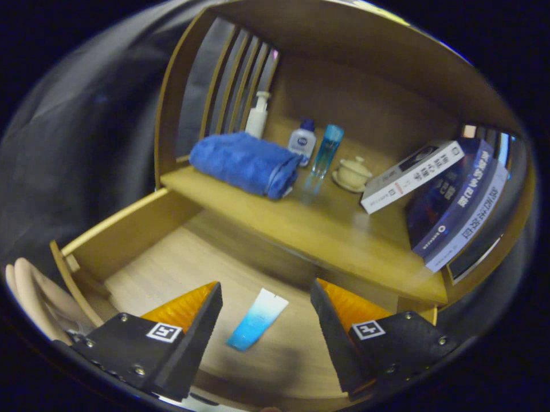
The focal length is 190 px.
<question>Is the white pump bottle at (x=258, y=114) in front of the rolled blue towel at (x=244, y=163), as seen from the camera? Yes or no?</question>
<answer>No</answer>
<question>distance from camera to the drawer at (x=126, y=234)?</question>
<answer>20.5 centimeters</answer>
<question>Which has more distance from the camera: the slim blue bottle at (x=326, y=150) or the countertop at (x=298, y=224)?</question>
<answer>The slim blue bottle</answer>
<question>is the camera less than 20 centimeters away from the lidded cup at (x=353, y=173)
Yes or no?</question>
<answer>No</answer>
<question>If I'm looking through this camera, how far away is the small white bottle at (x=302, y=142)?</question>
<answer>40.3 centimeters</answer>
